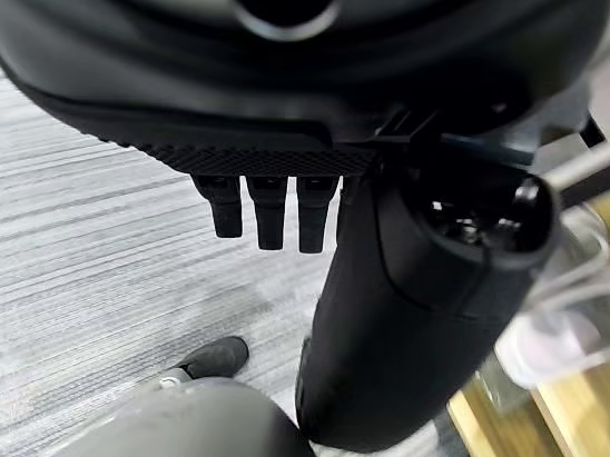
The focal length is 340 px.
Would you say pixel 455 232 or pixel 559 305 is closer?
pixel 455 232

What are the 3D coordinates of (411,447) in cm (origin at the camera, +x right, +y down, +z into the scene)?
(18.0, 37.1, 56.5)

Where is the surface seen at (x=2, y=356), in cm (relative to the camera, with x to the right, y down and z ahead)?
(-43.0, 18.2, 46.9)

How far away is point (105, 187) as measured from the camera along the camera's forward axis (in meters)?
0.57

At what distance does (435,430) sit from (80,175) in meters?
0.75

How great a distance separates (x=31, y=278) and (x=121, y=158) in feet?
0.78

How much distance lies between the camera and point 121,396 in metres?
0.49

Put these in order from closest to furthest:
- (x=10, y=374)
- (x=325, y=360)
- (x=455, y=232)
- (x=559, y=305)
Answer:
(x=455, y=232)
(x=325, y=360)
(x=559, y=305)
(x=10, y=374)

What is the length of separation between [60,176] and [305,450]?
2.067 feet

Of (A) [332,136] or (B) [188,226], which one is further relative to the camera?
(B) [188,226]

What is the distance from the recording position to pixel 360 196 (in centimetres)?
6.9

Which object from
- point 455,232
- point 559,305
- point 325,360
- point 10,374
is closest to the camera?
point 455,232

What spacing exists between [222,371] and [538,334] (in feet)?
1.40

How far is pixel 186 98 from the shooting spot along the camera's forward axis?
55 millimetres

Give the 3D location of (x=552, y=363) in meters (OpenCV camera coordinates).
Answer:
(0.263, 0.143, 0.358)

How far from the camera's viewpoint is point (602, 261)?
0.38 m

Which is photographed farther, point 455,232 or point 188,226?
point 188,226

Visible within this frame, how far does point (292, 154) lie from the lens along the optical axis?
0.07 metres

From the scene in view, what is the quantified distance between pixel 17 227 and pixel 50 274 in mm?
94

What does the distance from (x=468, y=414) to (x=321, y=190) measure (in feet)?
1.88

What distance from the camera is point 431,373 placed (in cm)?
6.7

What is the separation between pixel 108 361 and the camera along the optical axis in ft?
1.63

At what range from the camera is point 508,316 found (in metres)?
0.06
